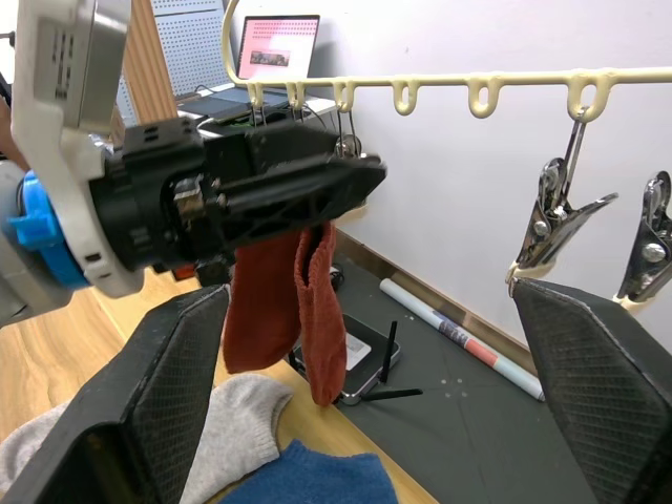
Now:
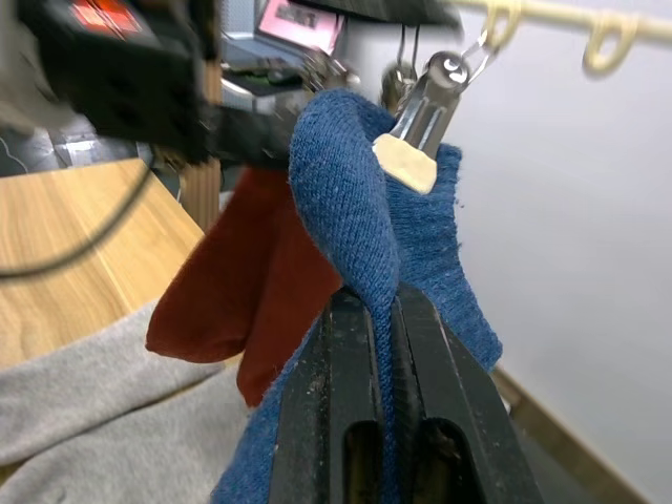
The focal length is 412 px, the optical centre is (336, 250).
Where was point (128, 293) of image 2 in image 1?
hidden
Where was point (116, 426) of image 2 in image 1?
hidden
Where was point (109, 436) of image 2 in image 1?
hidden
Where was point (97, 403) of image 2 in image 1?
hidden
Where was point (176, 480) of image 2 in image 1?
hidden
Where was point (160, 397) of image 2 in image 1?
hidden
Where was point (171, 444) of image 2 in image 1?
hidden
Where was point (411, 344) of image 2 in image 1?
on the gripper
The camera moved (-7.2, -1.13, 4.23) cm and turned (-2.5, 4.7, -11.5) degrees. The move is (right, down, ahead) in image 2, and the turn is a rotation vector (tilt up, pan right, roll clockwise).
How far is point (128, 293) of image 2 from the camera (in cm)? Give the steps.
Same point in image 1: hidden, so can't triangulate
Depth by eye ≈ 36.5 cm
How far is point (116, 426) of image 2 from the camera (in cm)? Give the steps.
Same point in image 1: hidden, so can't triangulate
Depth by eye ≈ 26.2 cm
